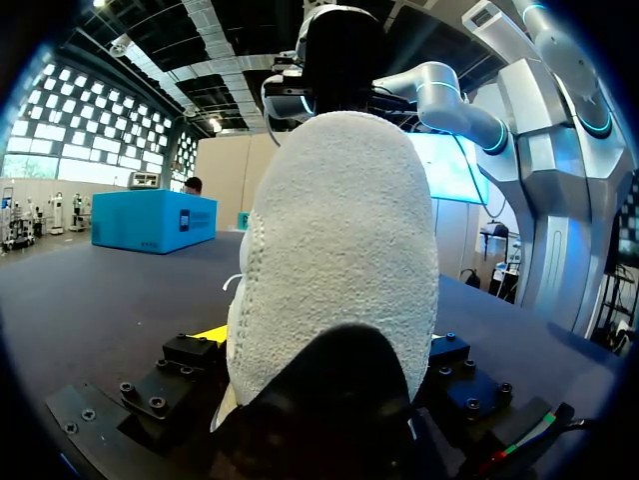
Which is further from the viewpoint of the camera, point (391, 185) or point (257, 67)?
point (257, 67)

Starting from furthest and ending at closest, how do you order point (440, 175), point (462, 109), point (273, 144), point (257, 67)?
point (257, 67), point (273, 144), point (440, 175), point (462, 109)

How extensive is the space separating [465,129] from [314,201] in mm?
576

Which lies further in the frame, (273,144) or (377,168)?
(273,144)

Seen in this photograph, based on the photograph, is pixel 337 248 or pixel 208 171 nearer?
pixel 337 248

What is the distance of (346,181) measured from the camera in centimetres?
6.4

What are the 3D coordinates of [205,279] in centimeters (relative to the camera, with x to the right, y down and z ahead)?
(-16.3, 5.0, 27.2)

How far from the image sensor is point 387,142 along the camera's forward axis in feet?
0.215

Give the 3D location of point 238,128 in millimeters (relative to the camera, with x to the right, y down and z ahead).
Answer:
(-2418, -3519, 5376)

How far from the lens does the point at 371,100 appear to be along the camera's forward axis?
0.559 feet

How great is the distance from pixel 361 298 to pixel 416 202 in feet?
0.123

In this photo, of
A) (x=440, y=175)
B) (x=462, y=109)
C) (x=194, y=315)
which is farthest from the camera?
(x=440, y=175)

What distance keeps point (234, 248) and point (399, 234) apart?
0.553 m

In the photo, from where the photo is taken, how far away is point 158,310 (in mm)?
157

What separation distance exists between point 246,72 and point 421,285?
5680mm

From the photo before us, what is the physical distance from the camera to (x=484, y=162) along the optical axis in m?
0.486

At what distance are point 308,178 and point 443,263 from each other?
2819 millimetres

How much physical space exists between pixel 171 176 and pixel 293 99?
20.719 feet

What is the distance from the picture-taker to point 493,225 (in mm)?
2085

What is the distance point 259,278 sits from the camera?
0.062 metres

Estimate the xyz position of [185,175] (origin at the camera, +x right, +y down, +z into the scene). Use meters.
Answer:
(-3.763, -1.963, 4.902)

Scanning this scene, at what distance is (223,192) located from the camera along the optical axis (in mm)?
2307

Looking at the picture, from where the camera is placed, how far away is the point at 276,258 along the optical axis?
0.202ft
